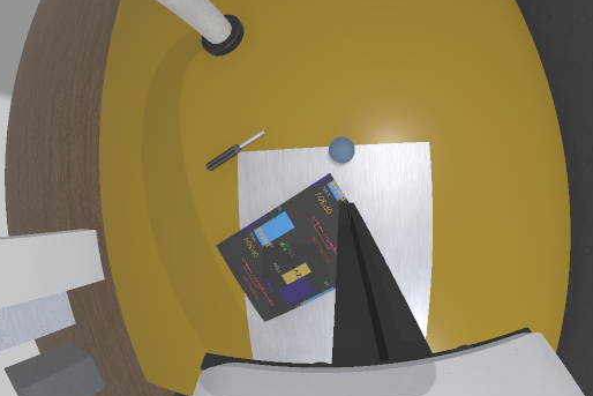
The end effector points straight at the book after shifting 0.06 m left and 0.18 m down.
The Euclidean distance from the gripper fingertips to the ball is 0.22 m.
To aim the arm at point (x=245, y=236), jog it 0.14 m left and 0.16 m down.
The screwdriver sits 0.32 m from the gripper's fingertips.
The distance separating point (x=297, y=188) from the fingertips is 0.27 m.
